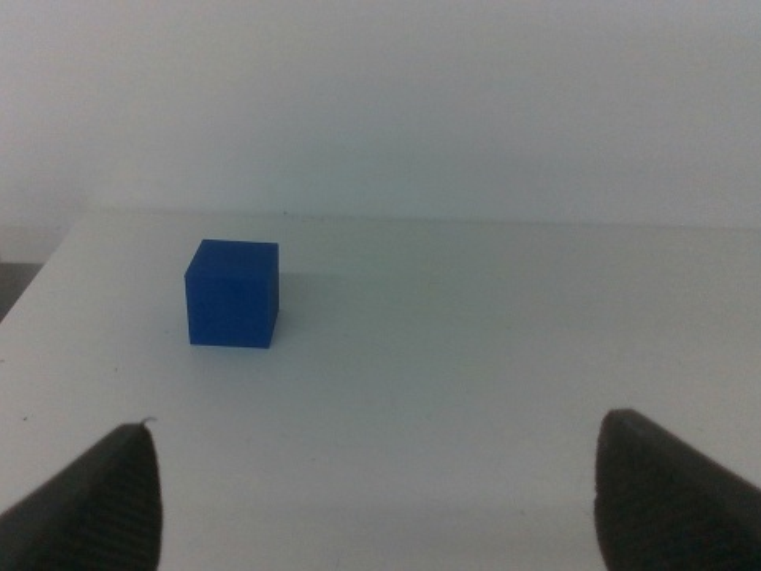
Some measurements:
My fingers vs the blue cube @ (232, 276): how far apart, left to right in centimetres? Tell me briefly.
7.7 centimeters left to line up with the blue cube @ (232, 276).
how much further forward from the jaw tips to the blue cube @ (232, 276)
(Unit: centimetres) Tell me briefly.
Roughly 30.5 centimeters ahead of the tips.
